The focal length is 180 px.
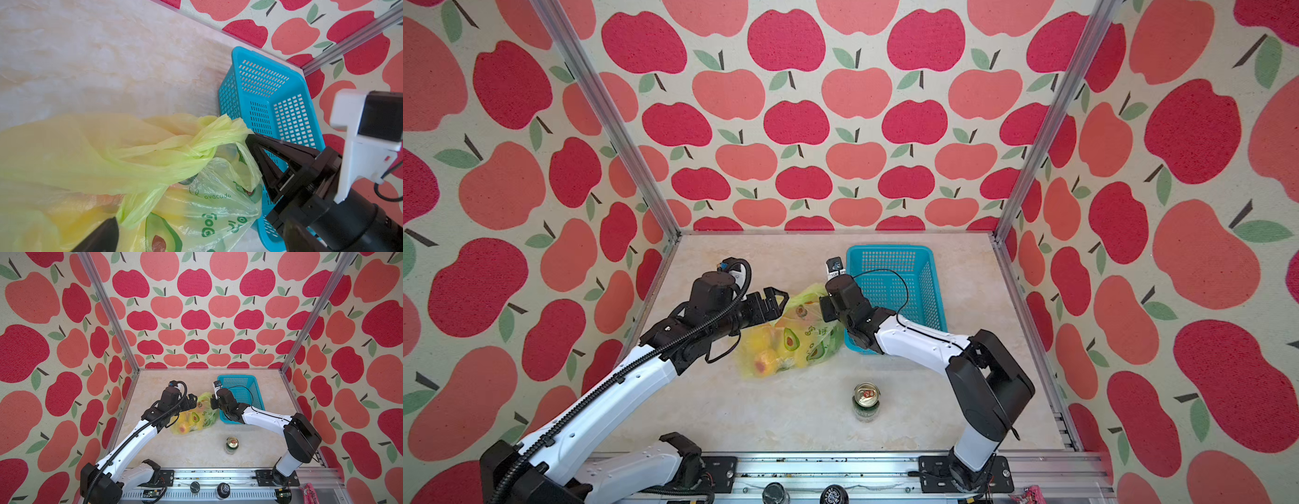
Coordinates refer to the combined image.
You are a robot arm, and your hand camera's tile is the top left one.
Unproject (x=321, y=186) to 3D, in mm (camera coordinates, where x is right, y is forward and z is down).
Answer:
(112, 170, 53)

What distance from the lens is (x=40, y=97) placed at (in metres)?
0.257

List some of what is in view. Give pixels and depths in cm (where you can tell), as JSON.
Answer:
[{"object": "plastic bag", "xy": [45, 156]}, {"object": "basket", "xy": [260, 112], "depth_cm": 51.4}]

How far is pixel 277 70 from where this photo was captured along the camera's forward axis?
0.448m

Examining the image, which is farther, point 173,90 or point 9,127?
point 173,90

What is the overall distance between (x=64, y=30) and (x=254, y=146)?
357 millimetres

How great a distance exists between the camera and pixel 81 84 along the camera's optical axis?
0.956ft

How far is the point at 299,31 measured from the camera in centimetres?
62.4

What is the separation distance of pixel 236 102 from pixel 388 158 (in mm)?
235

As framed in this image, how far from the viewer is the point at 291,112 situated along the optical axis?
0.496 metres

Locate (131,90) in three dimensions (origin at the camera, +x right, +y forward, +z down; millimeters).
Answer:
(-131, 333, -62)

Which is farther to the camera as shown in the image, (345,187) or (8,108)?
(8,108)

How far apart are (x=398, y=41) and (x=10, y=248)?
3.267ft

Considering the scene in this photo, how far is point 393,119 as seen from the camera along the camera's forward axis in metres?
0.130

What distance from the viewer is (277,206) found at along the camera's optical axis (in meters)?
0.190

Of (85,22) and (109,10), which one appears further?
(109,10)

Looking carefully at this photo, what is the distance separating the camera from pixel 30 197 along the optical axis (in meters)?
0.221

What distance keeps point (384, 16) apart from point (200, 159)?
2.624 feet
